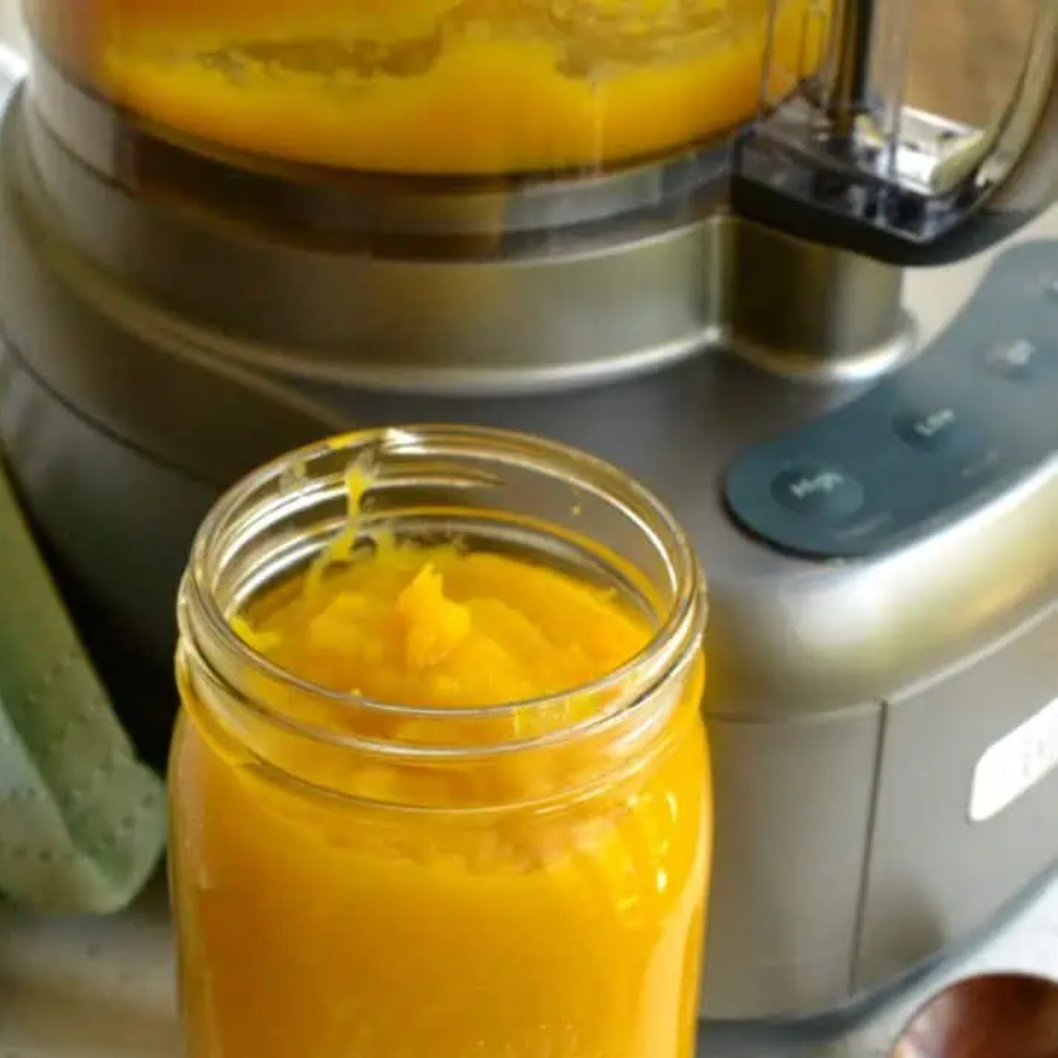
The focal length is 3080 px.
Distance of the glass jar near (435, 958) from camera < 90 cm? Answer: Yep
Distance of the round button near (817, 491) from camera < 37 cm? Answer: Nope
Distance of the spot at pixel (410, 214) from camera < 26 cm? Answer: Nope
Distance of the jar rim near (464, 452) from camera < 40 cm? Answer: Nope
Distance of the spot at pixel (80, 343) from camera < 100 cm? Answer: Yep
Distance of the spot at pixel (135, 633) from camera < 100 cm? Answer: Yep
